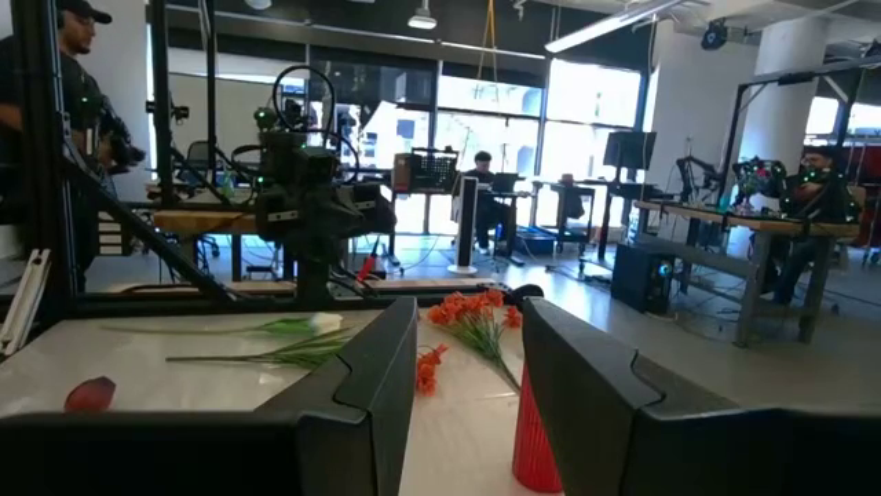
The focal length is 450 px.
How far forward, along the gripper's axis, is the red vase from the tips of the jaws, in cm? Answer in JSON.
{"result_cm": 18.1}
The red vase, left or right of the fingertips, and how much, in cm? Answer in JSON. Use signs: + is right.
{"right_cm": 7.1}
